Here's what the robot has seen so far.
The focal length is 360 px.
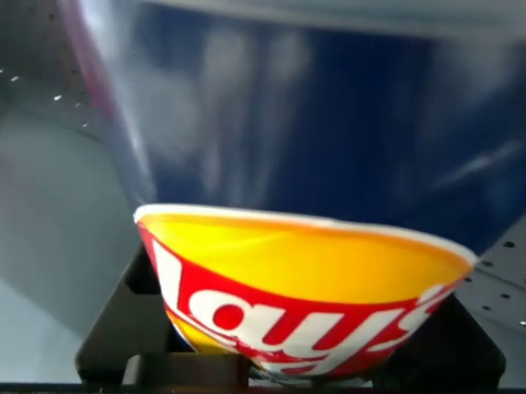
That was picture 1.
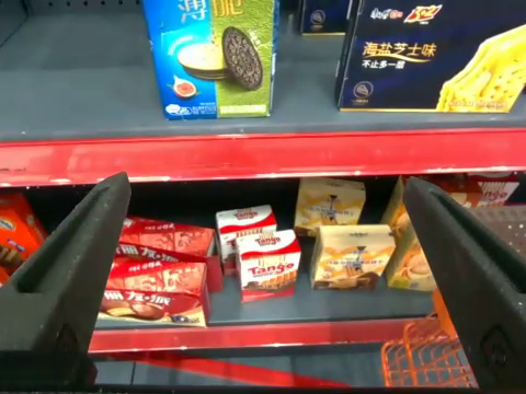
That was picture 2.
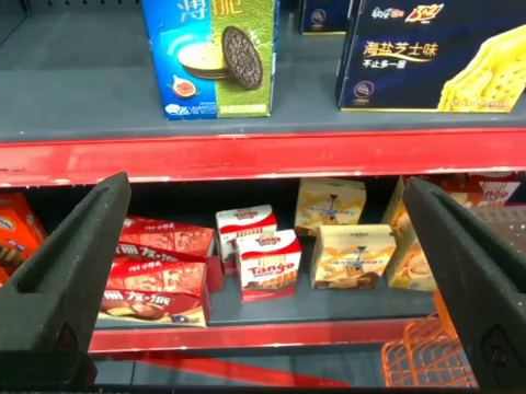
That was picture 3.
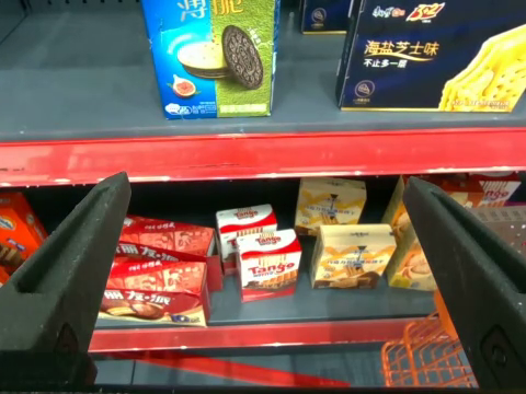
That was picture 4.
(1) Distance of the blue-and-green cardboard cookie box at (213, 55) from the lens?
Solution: 23.8 centimetres
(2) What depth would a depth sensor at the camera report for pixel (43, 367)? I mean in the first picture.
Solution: 27.4 centimetres
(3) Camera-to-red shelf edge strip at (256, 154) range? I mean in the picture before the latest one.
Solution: 28.1 centimetres
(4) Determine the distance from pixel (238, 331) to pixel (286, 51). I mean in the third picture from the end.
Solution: 36.7 centimetres
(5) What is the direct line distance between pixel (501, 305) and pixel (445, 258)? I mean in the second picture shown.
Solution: 2.3 centimetres
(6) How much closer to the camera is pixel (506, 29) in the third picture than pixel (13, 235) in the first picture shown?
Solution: 10.4 centimetres
